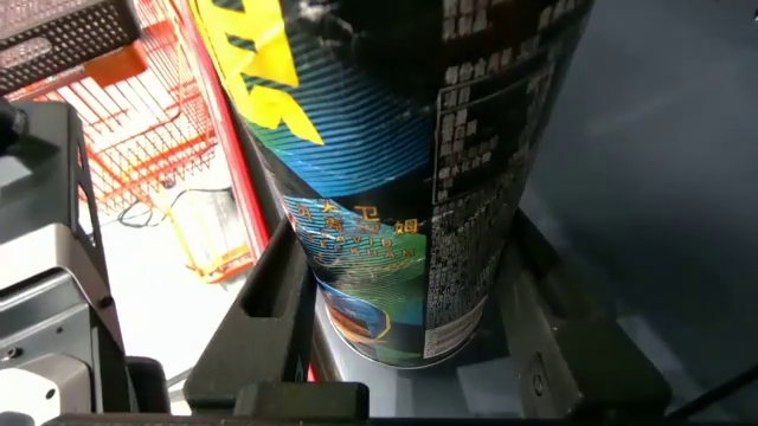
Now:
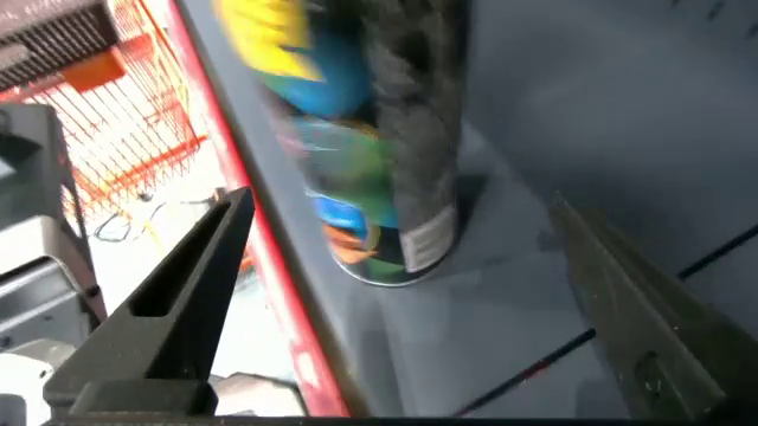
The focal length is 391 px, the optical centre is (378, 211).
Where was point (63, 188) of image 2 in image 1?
[80, 190]
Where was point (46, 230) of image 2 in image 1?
[60, 239]
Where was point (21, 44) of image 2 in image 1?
[44, 37]
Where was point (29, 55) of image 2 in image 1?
[51, 48]
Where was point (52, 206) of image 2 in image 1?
[67, 213]
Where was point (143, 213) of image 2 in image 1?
[165, 200]
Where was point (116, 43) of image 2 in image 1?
[139, 36]
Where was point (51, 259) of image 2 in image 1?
[63, 270]
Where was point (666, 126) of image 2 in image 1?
[740, 170]
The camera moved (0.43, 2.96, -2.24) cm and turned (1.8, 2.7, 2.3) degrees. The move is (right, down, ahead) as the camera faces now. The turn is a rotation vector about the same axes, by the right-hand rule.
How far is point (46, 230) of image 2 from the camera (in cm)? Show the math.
Same point in image 1: (60, 239)
Lens distortion: small
With the camera's turn undone = (60, 239) rotated by (-1.8, -2.7, -2.3) degrees = (29, 266)
Parallax in y = 266 - 230 = 36 px
Pixels from centre = 266 - 211 = 55 px
Depth = (focal length * move down - pixels from centre * move ahead) / parallax = (391 * 2.96 - 55 * (-2.24)) / 36 = (1157.36 - (-123.2)) / 36 = 1280.56 / 36 = 35.6 cm
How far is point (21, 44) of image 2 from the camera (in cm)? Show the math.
Same point in image 1: (44, 37)
Lens distortion: small
With the camera's turn undone = (44, 37) rotated by (-1.8, -2.7, -2.3) degrees = (9, 59)
Parallax in y = 59 - 44 = 15 px
Pixels from centre = 59 - 211 = -152 px
Depth = (focal length * move down - pixels from centre * move ahead) / parallax = (391 * 2.96 - (-152) * (-2.24)) / 15 = (1157.36 - 340.48) / 15 = 816.88 / 15 = 54.5 cm
